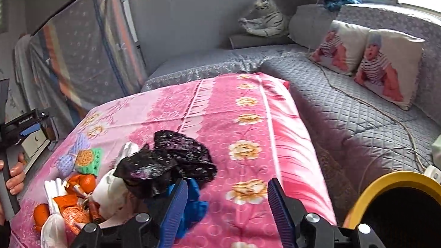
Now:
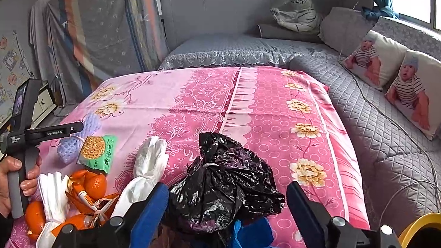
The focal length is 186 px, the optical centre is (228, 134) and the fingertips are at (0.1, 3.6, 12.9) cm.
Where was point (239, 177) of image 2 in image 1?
[177, 154]
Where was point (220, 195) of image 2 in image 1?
[155, 161]
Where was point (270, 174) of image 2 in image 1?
[206, 153]
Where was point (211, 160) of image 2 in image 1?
[157, 146]
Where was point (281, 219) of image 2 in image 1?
[217, 185]
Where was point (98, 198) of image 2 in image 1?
[90, 191]
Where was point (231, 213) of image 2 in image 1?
[161, 171]
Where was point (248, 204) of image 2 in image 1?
[184, 173]
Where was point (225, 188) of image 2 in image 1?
[161, 159]
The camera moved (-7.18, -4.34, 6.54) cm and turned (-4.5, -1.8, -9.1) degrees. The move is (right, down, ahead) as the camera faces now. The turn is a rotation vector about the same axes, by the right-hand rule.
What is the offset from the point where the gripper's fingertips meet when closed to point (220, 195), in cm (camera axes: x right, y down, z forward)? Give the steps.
In image 1: (155, 161)
Lens distortion: too large to triangulate
Estimated depth: about 13.3 cm
Right of the camera = (x - centre x) * depth / focal length = (220 - 228) * 13.3 / 186 = -0.6 cm
Down from the camera = (y - centre y) * depth / focal length = (195 - 134) * 13.3 / 186 = 4.4 cm
Offset = (right, down, depth) - fingertips = (-0.6, 4.4, 13.3) - (0.1, 3.6, 12.9) = (-0.7, 0.8, 0.4) cm
Would the fingertips close on that exact spot? yes
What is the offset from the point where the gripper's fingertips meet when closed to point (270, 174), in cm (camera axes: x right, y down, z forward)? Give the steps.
In image 1: (206, 153)
Lens distortion: small
With the camera's turn undone = (206, 153) rotated by (4.5, 1.8, 9.1) degrees = (210, 135)
Disparity in x = 210 - 270 = -60 px
Pixels from centre = 210 - 228 = -18 px
Depth = (focal length * move right - pixels from centre * move ahead) / disparity = (186 * (-7.18) - (-18) * 6.54) / (-60) = (-1335.48 - (-117.72)) / (-60) = -1217.76 / (-60) = 20.3 cm
Right of the camera: about 4.7 cm
Down from the camera: about 4.6 cm
Offset = (right, down, depth) - fingertips = (4.7, 4.6, 20.3) - (0.1, 3.6, 12.9) = (4.6, 1.0, 7.4) cm
Would the fingertips close on that exact spot? no
